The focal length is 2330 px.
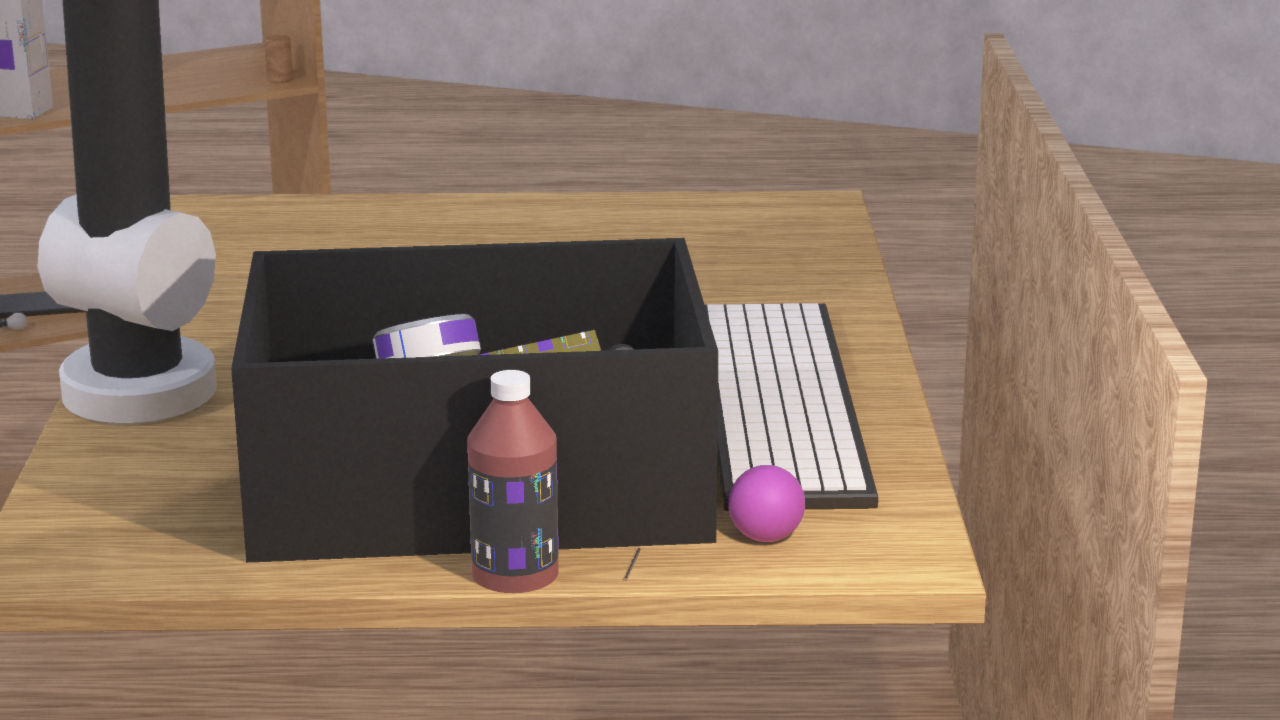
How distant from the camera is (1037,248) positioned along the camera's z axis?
2329mm

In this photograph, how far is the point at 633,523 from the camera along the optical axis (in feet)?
6.19

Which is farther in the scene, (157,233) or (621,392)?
(157,233)

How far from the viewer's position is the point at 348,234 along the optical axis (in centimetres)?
257.6

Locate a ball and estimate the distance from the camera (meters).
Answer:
[766, 503], 1.867 meters

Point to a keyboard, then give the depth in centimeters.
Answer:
(788, 403), 211.5 centimeters

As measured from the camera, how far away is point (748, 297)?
240.0cm

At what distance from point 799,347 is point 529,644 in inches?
36.09

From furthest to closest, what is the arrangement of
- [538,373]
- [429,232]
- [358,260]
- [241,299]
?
1. [429,232]
2. [241,299]
3. [358,260]
4. [538,373]

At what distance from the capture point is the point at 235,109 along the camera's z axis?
16.998ft

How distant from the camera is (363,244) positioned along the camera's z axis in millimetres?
2547

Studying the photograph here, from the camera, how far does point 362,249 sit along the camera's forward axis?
6.715 feet

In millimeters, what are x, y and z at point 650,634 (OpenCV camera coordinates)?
(14, 358, 3040)

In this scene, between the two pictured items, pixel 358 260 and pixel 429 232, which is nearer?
pixel 358 260

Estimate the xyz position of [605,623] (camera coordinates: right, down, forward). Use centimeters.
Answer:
(-2.7, 20.7, 183.2)

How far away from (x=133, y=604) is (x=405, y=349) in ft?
0.96

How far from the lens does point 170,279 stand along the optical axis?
6.859 feet

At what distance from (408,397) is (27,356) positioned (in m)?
2.23

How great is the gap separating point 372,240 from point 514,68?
279.8cm
